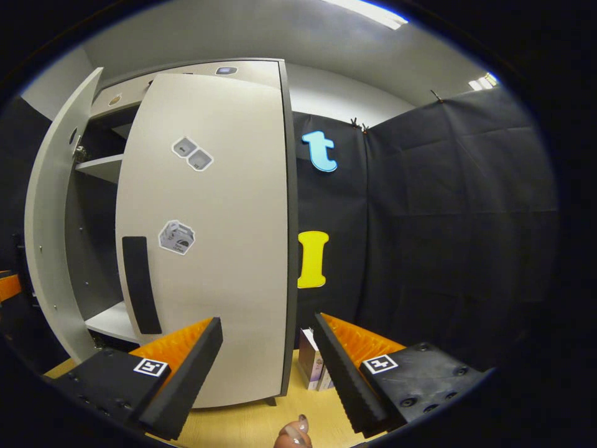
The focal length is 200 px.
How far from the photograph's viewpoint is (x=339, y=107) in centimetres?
120.4

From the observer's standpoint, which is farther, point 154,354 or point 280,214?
point 280,214

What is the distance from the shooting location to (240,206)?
284 mm

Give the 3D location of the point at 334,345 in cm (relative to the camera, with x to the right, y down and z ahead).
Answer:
(2.5, 7.9, 9.4)

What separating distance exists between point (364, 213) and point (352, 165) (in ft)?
1.048

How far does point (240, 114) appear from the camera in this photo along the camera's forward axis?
0.288 m

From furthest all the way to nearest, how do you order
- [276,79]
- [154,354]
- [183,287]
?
[276,79] > [183,287] > [154,354]

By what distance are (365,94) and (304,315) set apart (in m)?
1.974

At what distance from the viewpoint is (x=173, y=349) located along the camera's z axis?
7.5 cm

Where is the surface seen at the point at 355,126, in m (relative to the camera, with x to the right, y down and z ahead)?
(0.414, -0.738, 1.168)

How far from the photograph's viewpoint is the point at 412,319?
0.762 meters

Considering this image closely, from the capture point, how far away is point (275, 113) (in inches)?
12.29

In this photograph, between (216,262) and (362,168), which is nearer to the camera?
(216,262)

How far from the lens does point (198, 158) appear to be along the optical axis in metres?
0.259

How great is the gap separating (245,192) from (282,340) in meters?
0.299

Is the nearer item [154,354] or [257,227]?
[154,354]

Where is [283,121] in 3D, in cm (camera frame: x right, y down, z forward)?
(-1.9, -21.6, 32.4)

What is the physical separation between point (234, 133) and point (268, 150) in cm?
6.6

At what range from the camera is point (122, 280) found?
20.1 centimetres

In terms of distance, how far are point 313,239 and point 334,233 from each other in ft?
0.429

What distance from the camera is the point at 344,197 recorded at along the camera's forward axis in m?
1.055

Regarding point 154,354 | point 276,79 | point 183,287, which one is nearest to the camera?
point 154,354

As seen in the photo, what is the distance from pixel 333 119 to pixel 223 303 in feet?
4.174
